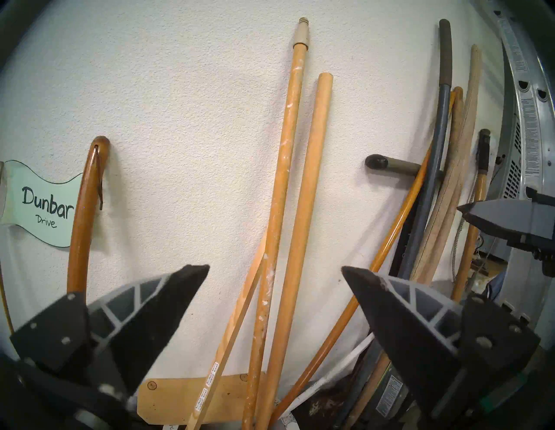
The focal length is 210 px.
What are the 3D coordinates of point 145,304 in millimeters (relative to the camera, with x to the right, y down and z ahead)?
(-45, 31, 67)

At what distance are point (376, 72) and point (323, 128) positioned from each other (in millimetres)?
229

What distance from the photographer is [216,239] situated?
0.445m

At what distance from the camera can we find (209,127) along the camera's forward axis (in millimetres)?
375

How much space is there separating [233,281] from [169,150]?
1.031ft

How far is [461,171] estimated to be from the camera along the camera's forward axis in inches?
18.13

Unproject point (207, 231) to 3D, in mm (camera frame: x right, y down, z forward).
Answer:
(-142, 36, 433)

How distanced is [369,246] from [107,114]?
2.263 ft

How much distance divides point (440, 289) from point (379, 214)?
1.629 feet

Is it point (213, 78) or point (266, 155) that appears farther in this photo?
point (266, 155)

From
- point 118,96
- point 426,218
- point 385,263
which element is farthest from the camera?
point 385,263

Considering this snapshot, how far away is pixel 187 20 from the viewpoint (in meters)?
0.302

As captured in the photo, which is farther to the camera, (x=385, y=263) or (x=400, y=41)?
(x=385, y=263)

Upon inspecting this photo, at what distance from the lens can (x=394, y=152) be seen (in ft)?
1.736

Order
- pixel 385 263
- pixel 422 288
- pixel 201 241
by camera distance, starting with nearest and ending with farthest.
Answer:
1. pixel 422 288
2. pixel 201 241
3. pixel 385 263

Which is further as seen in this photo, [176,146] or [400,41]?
[400,41]

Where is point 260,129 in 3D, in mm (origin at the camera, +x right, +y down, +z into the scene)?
(-30, -166, 406)

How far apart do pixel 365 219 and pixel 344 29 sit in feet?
1.502

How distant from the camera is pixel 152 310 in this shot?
7.0 centimetres

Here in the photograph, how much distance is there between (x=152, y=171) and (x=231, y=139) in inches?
6.16

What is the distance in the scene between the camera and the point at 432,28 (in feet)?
1.473

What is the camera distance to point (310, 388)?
1.760 ft

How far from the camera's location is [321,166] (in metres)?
0.474
